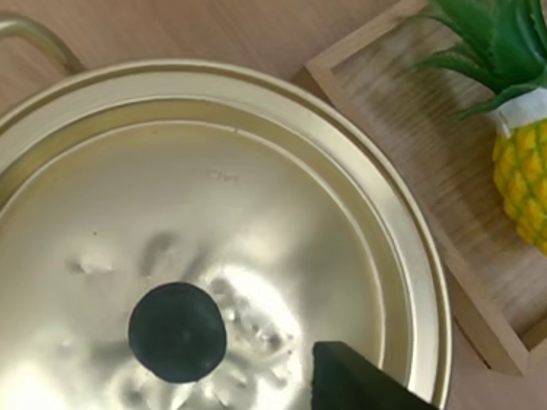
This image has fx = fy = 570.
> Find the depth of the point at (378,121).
26.3 centimeters
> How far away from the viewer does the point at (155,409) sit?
16.3 centimeters
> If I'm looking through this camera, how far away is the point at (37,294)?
16.5 centimeters
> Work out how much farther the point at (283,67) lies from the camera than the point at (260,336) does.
9.1 centimeters
